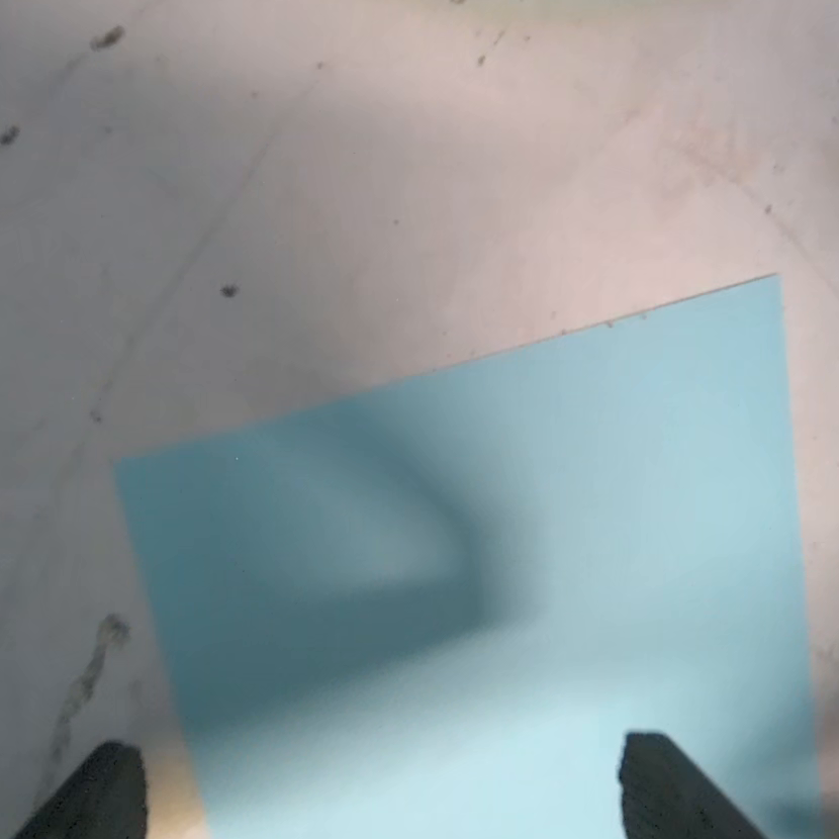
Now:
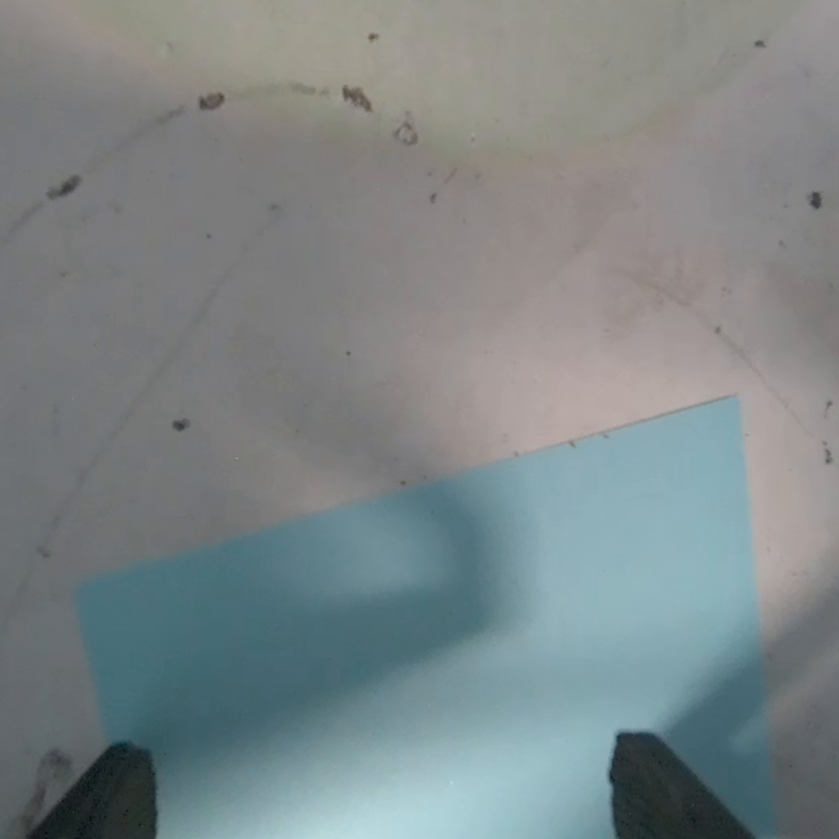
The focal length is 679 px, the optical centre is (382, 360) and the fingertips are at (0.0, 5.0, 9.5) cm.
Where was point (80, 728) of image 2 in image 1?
[134, 599]
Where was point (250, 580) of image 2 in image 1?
[299, 453]
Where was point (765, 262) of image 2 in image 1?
[818, 139]
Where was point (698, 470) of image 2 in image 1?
[740, 353]
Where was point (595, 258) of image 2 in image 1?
[646, 129]
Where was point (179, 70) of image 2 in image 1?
out of view
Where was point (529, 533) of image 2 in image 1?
[572, 412]
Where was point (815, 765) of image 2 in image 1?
out of view
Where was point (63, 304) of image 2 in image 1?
[109, 162]
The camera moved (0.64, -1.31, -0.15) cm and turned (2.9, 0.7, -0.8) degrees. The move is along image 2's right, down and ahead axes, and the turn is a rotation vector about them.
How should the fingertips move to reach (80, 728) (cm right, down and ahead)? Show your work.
Same point in image 1: (134, 599)
Lens distortion: small, but non-square pixels can throw off triangulation
Depth ≈ 9.4 cm
Right of the camera ≈ -4.2 cm
Down from the camera ≈ 4.7 cm
Offset = (right, down, depth) - fingertips = (-4.2, 4.7, 9.4) - (0.0, 5.0, 9.5) = (-4.2, -0.3, -0.1) cm
Between the fingers? maybe
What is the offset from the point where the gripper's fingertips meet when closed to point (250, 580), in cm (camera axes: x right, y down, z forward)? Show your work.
Same point in image 1: (299, 453)
Lens distortion: small, but non-square pixels can throw off triangulation
Depth ≈ 10.1 cm
Right of the camera ≈ -2.0 cm
Down from the camera ≈ 3.0 cm
Offset = (right, down, depth) - fingertips = (-2.0, 3.0, 10.1) - (0.0, 5.0, 9.5) = (-2.0, -2.0, 0.6) cm
Between the fingers? maybe
